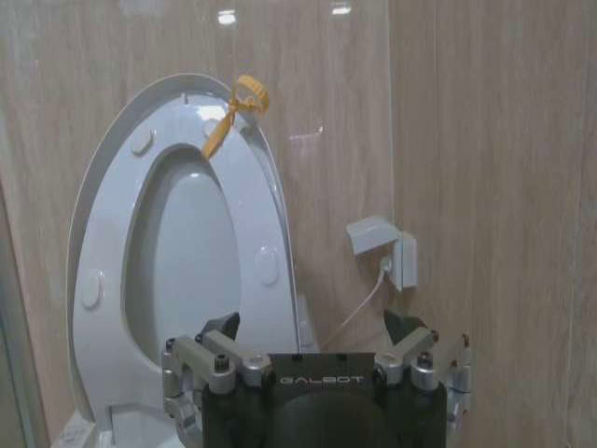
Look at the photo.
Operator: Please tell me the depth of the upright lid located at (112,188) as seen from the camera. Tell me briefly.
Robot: Around 0.535 m.
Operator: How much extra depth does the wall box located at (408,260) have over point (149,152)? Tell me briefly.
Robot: Something like 0.123 m.
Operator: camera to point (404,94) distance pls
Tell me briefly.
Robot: 0.705 m.
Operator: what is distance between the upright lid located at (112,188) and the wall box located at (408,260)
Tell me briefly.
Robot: Estimated: 0.592 m.
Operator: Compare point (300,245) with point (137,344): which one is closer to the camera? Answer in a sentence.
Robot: I'd say point (137,344).
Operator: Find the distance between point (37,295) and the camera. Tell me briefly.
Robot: 0.798 m, roughly.
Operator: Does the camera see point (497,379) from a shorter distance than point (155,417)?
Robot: yes
